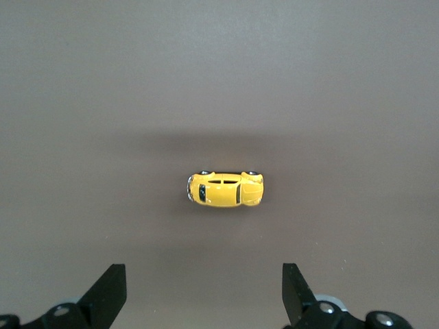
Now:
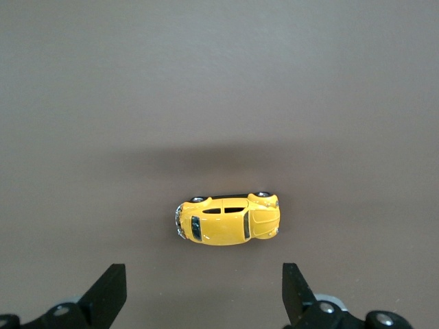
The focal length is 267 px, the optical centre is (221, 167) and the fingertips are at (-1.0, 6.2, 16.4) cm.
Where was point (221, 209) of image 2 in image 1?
[221, 180]
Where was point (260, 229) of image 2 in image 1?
[247, 198]
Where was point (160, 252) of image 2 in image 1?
[172, 209]
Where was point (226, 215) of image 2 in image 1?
[224, 185]
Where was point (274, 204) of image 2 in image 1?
[259, 181]
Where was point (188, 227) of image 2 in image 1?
[196, 192]
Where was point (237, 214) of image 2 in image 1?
[232, 186]
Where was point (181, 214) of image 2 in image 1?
[192, 182]
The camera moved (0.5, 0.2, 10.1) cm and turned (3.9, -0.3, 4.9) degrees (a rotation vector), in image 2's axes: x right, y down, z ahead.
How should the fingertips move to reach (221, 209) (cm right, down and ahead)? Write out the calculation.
Same point in image 1: (221, 180)
Lens distortion: small, but the point shifts too little to triangulate reliably
Depth ≈ 26.3 cm
Right of the camera = (x - centre x) × depth / focal length = (221 - 221) × 26.3 / 267 = 0.0 cm
Down from the camera = (y - centre y) × depth / focal length = (209 - 167) × 26.3 / 267 = 4.1 cm
From the fingertips = (right, down, depth) - fingertips = (0.0, 4.1, 26.3) - (-1.0, 6.2, 16.4) = (1.0, -2.1, 9.9) cm
Between the fingers? no
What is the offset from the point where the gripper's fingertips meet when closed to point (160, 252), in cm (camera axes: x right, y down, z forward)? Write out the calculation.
Same point in image 1: (172, 209)
Lens distortion: small
Corrected for the turn = (172, 209) rotated by (-3.9, 0.3, -4.9) degrees = (177, 232)
Shift in y = 232 - 252 = -20 px
Pixels from centre = 232 - 167 = 65 px
Depth = (focal length × move down - pixels from centre × move ahead) / shift = (267 × 0.2 - 65 × 10.1) / (-20) = (53.4 - 656.5) / (-20) = -603.1 / (-20) = 30.2 cm
Right of the camera ≈ -7.0 cm
Down from the camera ≈ 9.7 cm
From the fingertips = (right, down, depth) - fingertips = (-7.0, 9.7, 30.2) - (-1.0, 6.2, 16.4) = (-6.0, 3.5, 13.8) cm
Between the fingers? no
